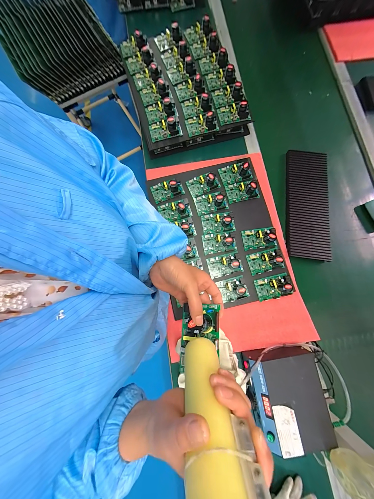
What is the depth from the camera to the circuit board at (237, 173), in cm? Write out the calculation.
Edges: (220, 177), (250, 168)
Physical size parallel to the image plane ≈ 11.3 cm
Apparent size = √((250 − 220)² + (177 − 168)²) = 31 px
Focal length ≈ 170 px
Distance = focal length × physical size / apparent size = 170 × 11.3 / 31 = 62.0 cm
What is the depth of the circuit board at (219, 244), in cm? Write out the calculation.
Edges: (203, 245), (235, 240)
Physical size parallel to the image plane ≈ 10.8 cm
Apparent size = √((235 − 203)² + (245 − 240)²) = 32 px
Distance = focal length × physical size / apparent size = 170 × 10.8 / 32 = 57.4 cm
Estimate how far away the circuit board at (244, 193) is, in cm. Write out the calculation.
Edges: (226, 194), (258, 187)
Physical size parallel to the image plane ≈ 11.3 cm
Apparent size = √((258 − 226)² + (194 − 187)²) = 33 px
Distance = focal length × physical size / apparent size = 170 × 11.3 / 33 = 58.2 cm
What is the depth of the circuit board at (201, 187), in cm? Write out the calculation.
Edges: (188, 189), (217, 178)
Physical size parallel to the image plane ≈ 10.8 cm
Apparent size = √((217 − 188)² + (189 − 178)²) = 31 px
Distance = focal length × physical size / apparent size = 170 × 10.8 / 31 = 59.2 cm
